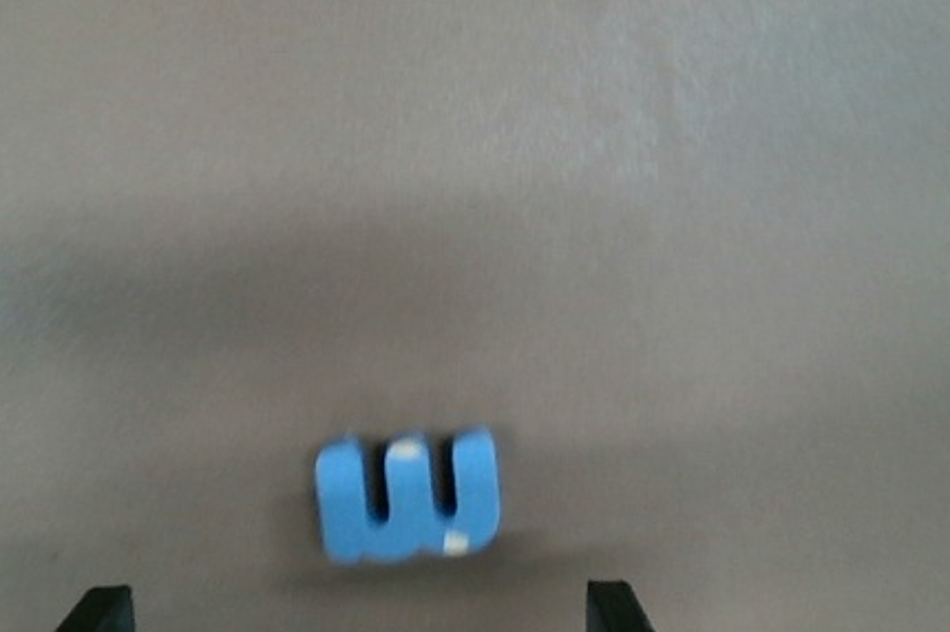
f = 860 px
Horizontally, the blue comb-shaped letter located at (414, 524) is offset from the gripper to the right.
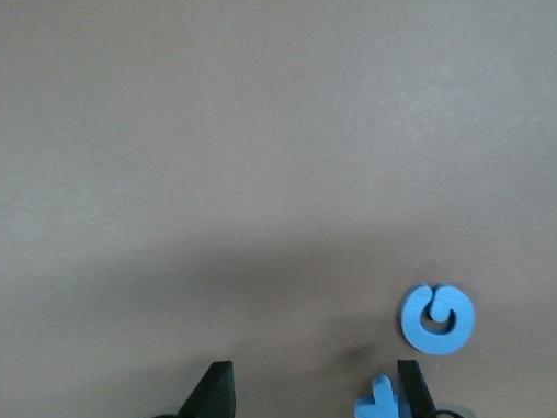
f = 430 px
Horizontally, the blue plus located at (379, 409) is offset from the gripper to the right.
